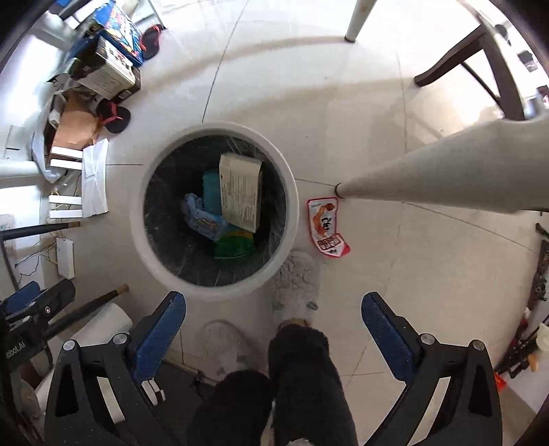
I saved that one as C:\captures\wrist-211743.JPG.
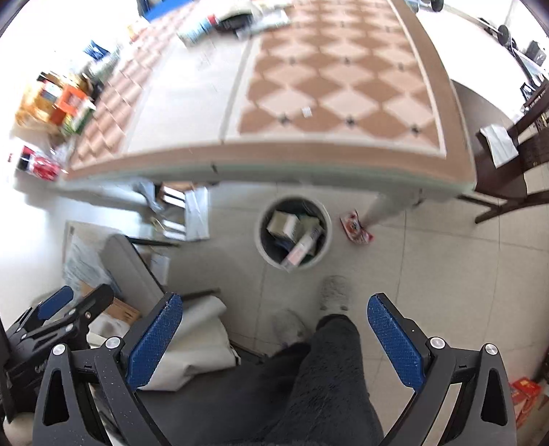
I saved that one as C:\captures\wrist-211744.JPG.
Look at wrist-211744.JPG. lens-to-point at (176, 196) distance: 1.098 meters.
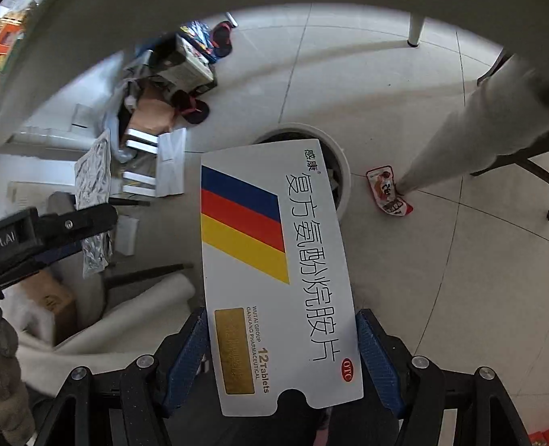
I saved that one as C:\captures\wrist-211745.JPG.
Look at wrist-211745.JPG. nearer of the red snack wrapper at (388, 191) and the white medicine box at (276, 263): The white medicine box.
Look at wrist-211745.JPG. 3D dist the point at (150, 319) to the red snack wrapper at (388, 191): 0.781 meters.
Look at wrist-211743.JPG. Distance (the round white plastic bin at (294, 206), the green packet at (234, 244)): 0.196 meters.
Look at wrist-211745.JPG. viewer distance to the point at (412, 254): 0.612 meters.
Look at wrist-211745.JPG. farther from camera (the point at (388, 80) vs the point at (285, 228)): The point at (388, 80).
